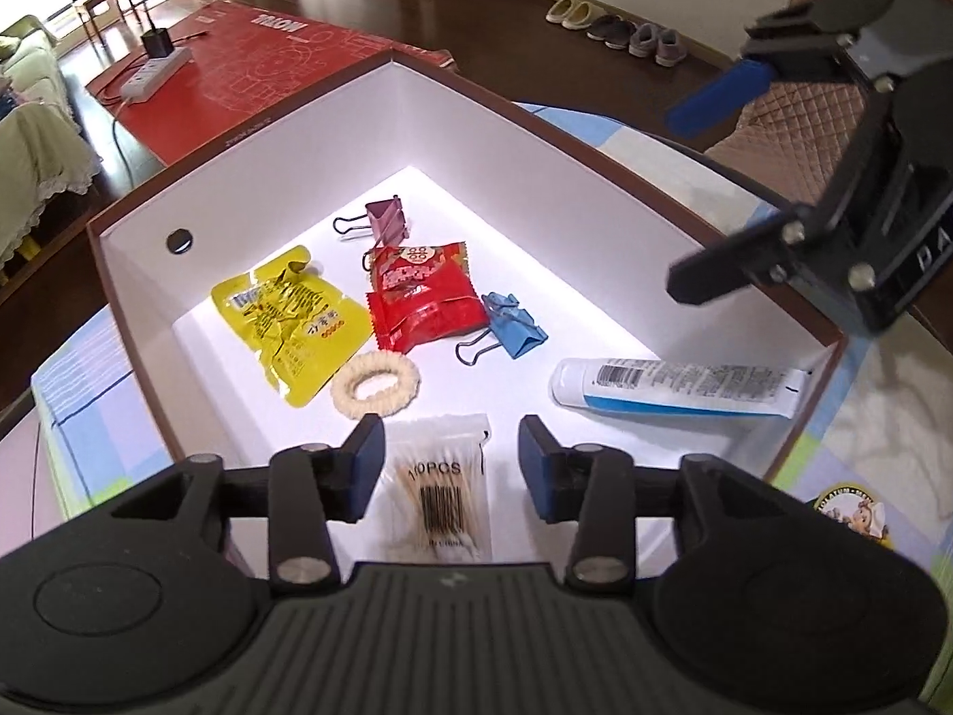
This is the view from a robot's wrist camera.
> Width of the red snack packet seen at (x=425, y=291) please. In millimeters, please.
About 69 mm
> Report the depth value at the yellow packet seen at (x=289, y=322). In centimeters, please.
About 32.5 cm
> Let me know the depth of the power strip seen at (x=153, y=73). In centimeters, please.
About 73.9 cm
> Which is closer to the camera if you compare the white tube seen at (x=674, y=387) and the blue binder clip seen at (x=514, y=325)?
The white tube
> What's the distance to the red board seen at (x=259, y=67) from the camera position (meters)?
About 0.751 m
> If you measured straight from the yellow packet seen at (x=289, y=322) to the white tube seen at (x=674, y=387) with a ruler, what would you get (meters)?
About 0.237 m
